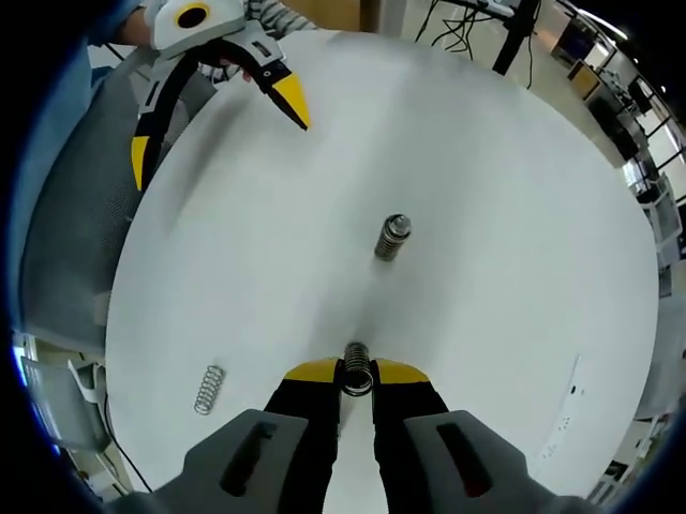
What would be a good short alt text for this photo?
Two yellow-tipped grippers at a white table with metal springs.
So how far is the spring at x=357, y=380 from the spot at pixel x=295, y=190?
roughly 6.1 inches
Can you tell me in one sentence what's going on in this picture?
A gripper with yellow-tipped jaws holds a metal spring over a white table, where another spring and a small metal part wrapped in a coil sit, while a second yellow-tipped gripper reaches in from the upper left.
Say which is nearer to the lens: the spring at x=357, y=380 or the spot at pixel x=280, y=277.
the spring at x=357, y=380
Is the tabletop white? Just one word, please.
Yes
